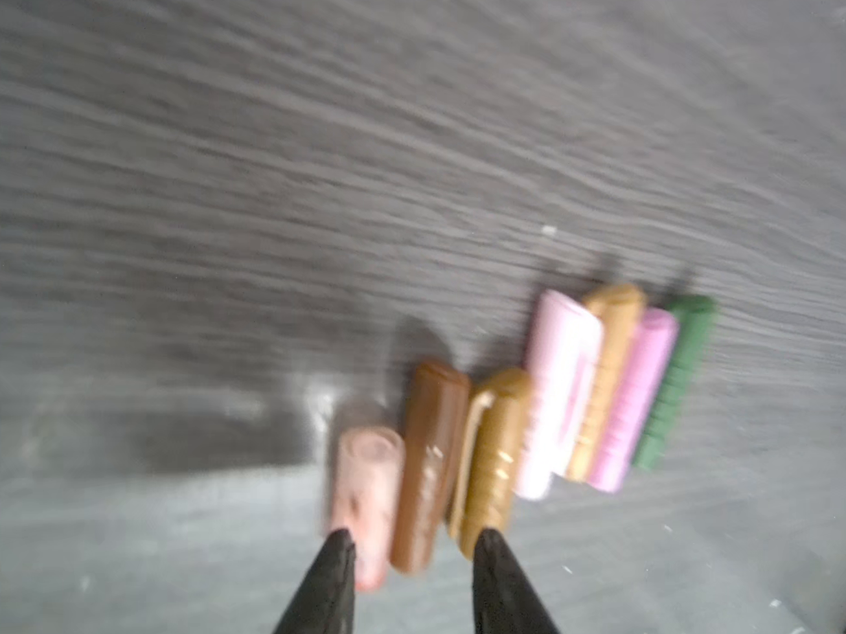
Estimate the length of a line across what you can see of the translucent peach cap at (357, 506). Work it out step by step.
Actual span ~ 1.6 cm
Opposite edges: (330, 503), (396, 511)
Span in pixels = sqrt((396 - 330)**2 + (511 - 503)**2) = 66 px
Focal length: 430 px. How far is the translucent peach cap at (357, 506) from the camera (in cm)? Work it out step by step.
Depth = focal length * actual span / span in pixels = 430 * 1.6 / 66 = 10.4 cm
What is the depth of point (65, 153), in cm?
6.7
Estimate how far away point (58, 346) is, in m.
0.076
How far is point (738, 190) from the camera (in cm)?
13.8
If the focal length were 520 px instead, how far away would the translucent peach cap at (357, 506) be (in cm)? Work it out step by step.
Depth = focal length * actual span / span in pixels = 520 * 1.6 / 66 = 12.6 cm
